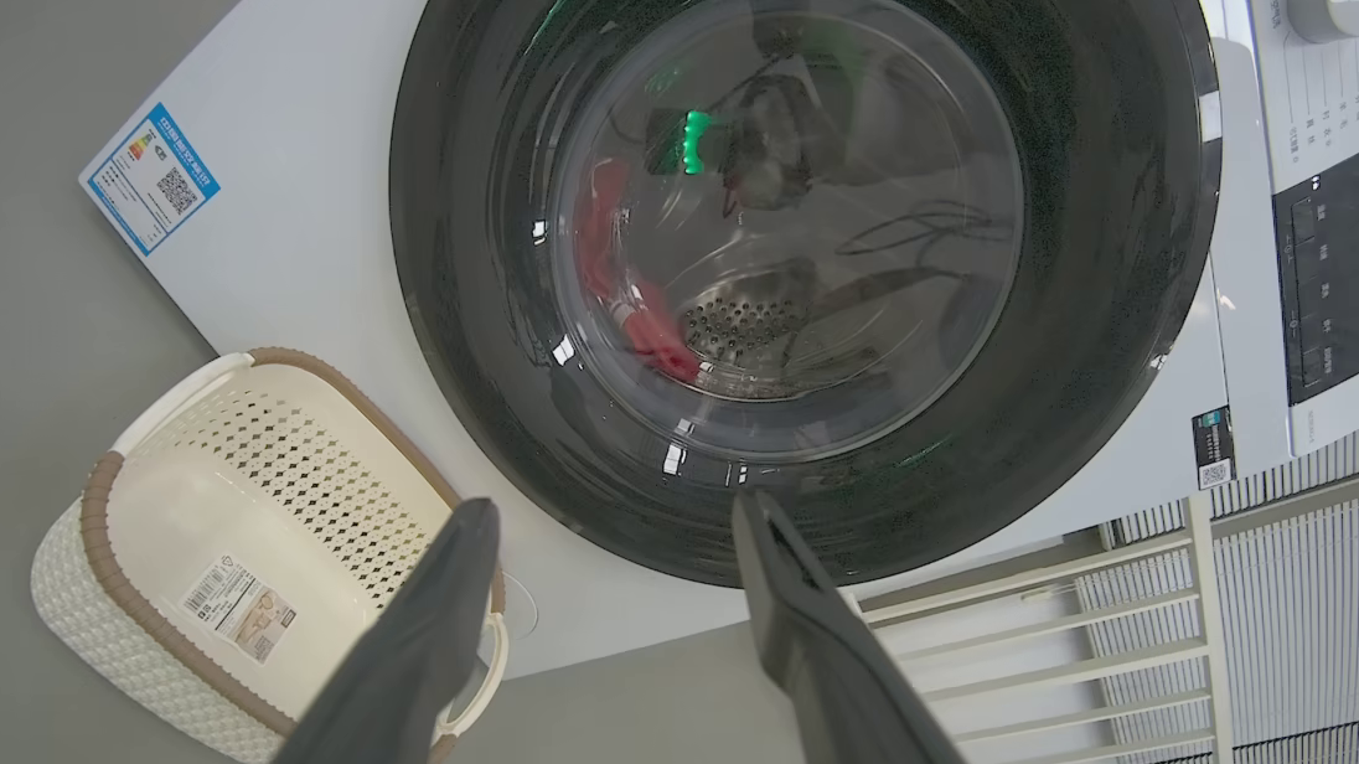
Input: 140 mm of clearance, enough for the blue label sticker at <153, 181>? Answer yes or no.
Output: Yes
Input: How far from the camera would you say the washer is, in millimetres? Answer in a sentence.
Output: Along the camera's viewing axis, the washer is 395 mm out.
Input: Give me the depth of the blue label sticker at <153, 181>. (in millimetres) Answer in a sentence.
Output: The depth of the blue label sticker at <153, 181> is 402 mm.
